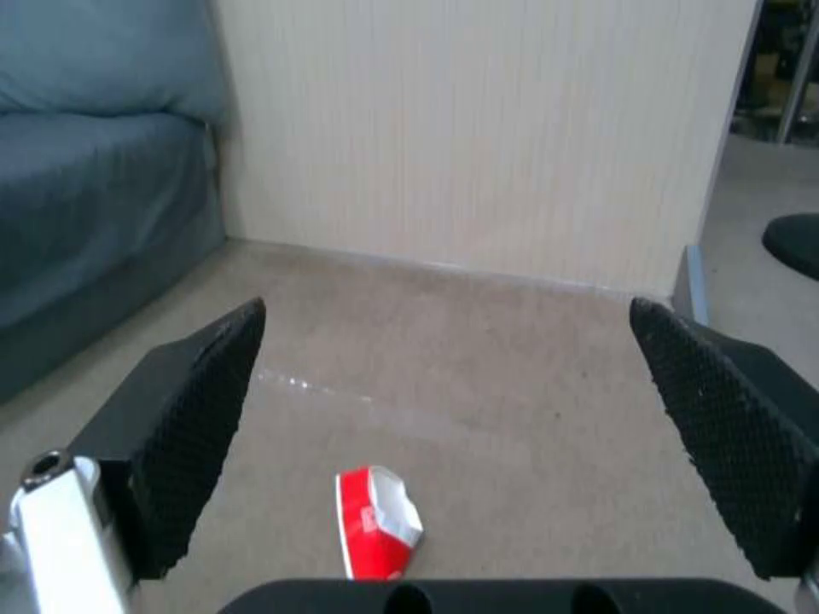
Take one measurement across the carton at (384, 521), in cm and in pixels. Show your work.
Physical size ≈ 10.8 cm
Edge pixels: (339, 527), (419, 518)
Size in the image = sqrt((419 - 339)^2 + (527 - 518)^2) = 81 px
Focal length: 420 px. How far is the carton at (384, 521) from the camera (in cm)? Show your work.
Distance from the camera = focal length * physical size / size in the image = 420 * 10.8 / 81 = 56.0 cm
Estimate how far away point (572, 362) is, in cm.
82.3
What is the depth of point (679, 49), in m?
0.78
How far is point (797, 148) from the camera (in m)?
2.07
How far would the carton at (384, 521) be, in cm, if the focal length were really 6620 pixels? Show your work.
Distance from the camera = focal length * physical size / size in the image = 6620 * 10.8 / 81 = 882.7 cm
